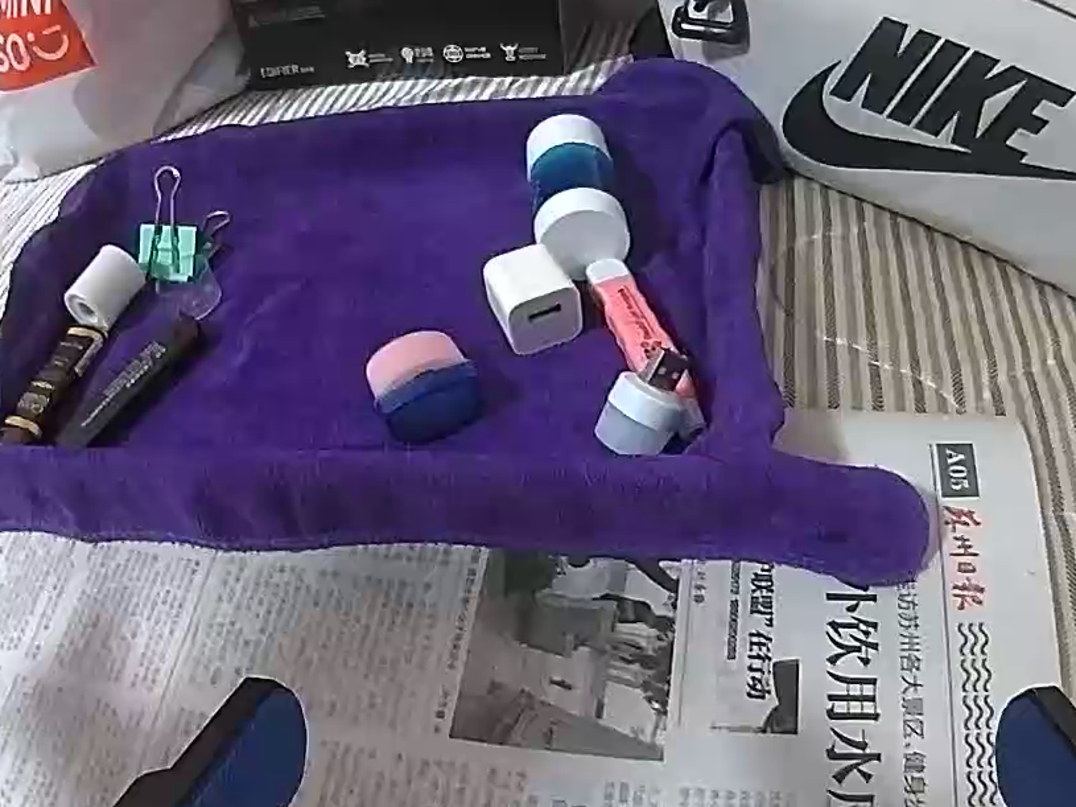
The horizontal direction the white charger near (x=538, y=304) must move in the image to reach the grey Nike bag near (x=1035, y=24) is right.
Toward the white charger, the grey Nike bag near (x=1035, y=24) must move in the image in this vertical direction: down.
